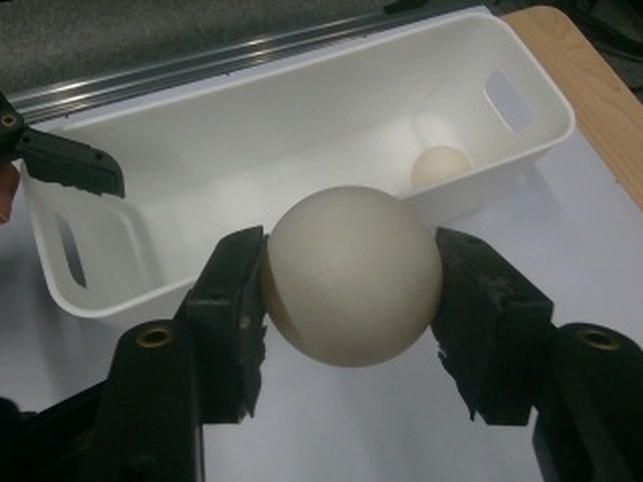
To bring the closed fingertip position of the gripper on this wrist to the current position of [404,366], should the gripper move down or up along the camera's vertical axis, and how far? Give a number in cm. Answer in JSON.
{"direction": "down", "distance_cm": 7.3}

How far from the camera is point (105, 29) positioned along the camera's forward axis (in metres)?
1.207

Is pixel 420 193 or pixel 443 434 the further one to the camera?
pixel 443 434

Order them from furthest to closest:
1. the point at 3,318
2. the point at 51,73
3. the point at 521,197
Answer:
1. the point at 51,73
2. the point at 521,197
3. the point at 3,318

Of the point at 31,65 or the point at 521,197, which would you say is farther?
the point at 31,65

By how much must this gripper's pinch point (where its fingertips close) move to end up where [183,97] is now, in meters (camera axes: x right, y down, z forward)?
(-0.075, -0.080, 0.108)

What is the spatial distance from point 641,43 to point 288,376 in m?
1.572

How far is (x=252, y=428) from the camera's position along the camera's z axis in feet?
0.831

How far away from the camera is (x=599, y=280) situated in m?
0.316

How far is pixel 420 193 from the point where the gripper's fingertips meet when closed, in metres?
0.119

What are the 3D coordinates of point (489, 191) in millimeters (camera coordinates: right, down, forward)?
(105, -31, 279)

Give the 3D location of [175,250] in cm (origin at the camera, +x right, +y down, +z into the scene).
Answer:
(-9.8, 0.6, 28.9)

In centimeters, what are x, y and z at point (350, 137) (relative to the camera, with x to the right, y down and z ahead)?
(2.2, -7.7, 32.8)

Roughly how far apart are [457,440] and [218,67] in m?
1.161

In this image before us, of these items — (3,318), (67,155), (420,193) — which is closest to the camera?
(67,155)

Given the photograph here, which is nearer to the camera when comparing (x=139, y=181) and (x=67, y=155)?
(x=67, y=155)

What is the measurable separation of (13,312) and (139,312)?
133mm

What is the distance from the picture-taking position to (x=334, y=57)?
0.797 feet

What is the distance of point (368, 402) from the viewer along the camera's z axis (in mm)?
267

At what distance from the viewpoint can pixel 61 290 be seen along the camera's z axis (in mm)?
178

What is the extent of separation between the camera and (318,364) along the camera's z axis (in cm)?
27.1

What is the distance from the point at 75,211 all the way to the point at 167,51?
1.139 meters

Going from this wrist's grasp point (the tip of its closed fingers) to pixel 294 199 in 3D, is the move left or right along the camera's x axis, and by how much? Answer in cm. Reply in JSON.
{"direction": "left", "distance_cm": 2.4}

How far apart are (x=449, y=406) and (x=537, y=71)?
0.205 m

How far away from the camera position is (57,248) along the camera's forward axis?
0.195 meters

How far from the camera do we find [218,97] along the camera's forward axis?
231 mm

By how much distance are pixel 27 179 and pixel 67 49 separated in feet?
4.069
